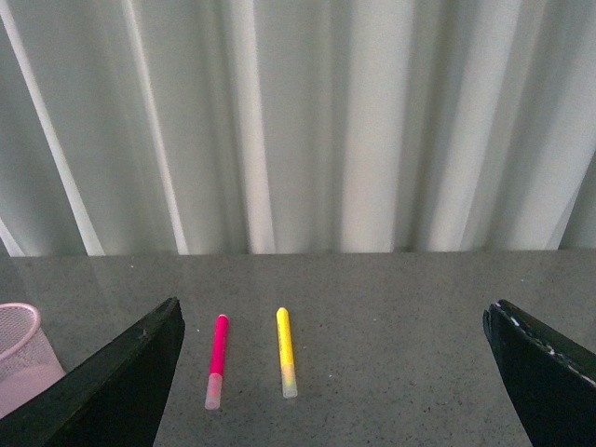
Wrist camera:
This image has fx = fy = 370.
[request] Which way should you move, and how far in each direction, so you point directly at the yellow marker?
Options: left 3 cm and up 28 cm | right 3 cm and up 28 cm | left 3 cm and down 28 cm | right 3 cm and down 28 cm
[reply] left 3 cm and down 28 cm
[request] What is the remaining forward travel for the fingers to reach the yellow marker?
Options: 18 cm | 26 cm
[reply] 26 cm
